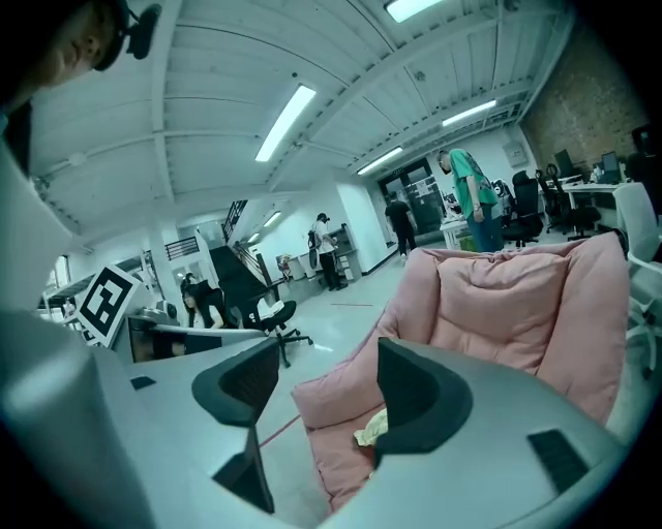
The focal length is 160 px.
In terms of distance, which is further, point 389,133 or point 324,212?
point 324,212

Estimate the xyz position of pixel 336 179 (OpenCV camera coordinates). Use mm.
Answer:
(174, -2035, 3598)

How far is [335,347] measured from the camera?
1514 millimetres

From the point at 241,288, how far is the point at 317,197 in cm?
313.1

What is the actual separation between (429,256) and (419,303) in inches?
6.84

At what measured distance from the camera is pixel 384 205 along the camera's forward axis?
494.2 cm

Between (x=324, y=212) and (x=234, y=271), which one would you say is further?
(x=324, y=212)

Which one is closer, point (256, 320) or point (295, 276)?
point (256, 320)

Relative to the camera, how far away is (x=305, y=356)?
1492 millimetres

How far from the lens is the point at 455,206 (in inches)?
83.37

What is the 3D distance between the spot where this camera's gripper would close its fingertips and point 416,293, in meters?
0.488

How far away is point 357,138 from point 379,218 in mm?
2425

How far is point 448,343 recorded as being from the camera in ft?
1.234

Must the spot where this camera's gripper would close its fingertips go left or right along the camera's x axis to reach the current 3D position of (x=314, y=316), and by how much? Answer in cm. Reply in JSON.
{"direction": "left", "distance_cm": 23.0}

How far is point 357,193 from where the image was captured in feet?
13.281

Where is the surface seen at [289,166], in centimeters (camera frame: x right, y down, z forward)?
(-76.0, -177.5, 262.0)

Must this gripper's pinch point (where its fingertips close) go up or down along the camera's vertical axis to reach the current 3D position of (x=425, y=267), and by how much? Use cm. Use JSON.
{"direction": "up", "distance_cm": 3.3}

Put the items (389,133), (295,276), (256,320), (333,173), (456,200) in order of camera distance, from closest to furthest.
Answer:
(256,320) → (456,200) → (389,133) → (333,173) → (295,276)

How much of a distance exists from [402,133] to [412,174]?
1.551 m

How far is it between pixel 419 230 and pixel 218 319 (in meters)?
5.230

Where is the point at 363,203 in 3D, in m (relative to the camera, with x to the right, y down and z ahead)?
(0.944, -1.628, 4.143)

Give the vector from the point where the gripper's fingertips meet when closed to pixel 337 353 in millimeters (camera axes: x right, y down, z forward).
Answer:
(86, 861, 1301)

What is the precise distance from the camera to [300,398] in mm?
400

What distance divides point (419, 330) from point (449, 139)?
16.931 ft

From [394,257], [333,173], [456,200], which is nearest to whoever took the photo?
[456,200]

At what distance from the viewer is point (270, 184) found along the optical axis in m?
3.180

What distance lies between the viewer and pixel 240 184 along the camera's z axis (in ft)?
9.387
